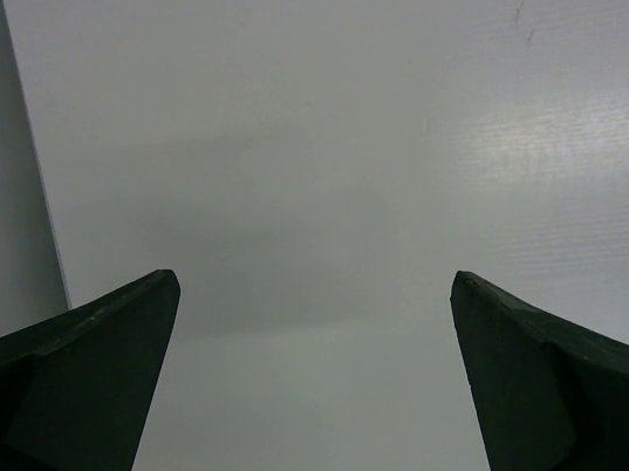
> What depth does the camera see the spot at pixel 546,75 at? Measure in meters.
I'd say 0.280 m.
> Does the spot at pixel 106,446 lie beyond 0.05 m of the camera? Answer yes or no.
Yes
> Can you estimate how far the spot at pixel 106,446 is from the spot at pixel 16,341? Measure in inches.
They're about 1.3 in apart.
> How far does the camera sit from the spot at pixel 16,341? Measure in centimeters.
That's 9.1 cm.
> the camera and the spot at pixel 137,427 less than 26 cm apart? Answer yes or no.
Yes
